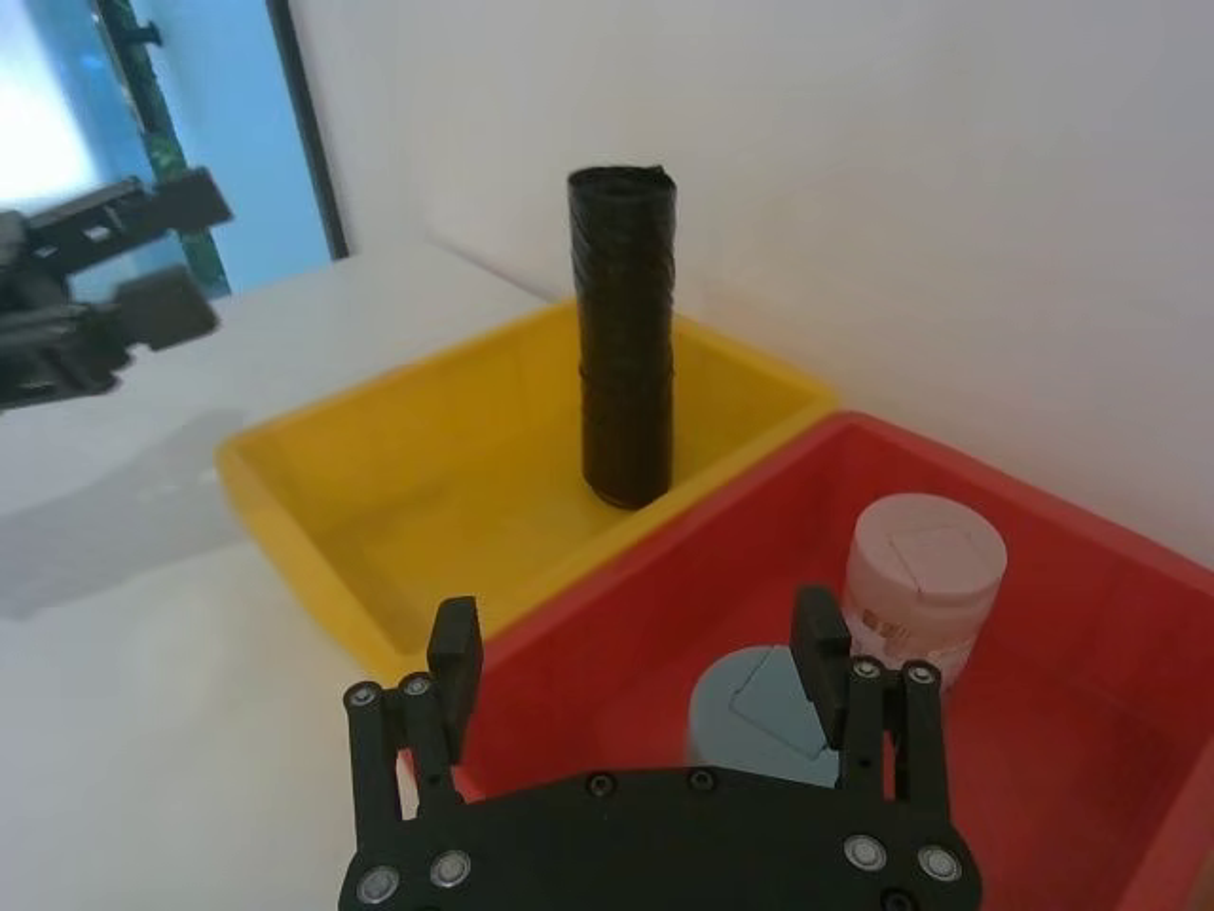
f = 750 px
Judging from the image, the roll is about 16.2 centimetres long.
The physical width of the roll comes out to 4.1 centimetres.
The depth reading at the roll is 32.2 centimetres.
